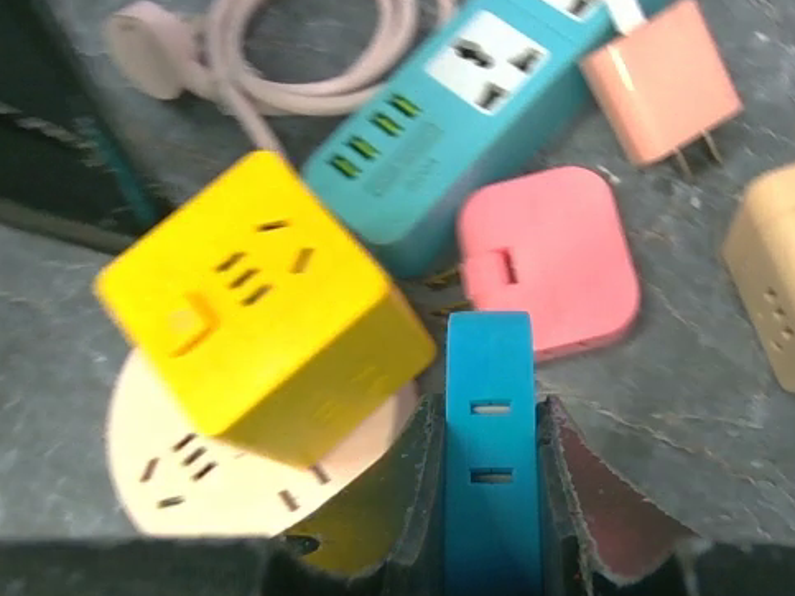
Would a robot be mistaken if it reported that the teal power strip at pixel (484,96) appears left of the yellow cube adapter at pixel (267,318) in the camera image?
Yes
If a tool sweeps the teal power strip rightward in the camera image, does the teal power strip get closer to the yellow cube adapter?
No
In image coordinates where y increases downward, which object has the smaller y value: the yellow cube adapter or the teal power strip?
The teal power strip
